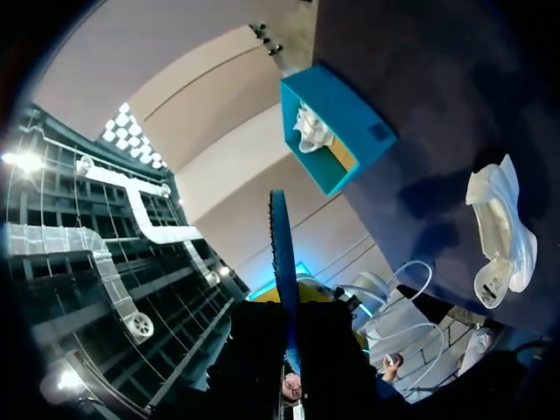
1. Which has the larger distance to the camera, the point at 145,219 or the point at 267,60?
point at 145,219
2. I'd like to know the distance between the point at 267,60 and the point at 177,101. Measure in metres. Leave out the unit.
1.16
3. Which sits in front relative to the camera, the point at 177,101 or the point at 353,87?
point at 353,87
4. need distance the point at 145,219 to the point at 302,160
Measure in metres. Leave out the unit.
5.58
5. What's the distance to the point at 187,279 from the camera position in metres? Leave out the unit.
5.41
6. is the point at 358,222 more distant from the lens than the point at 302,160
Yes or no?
yes
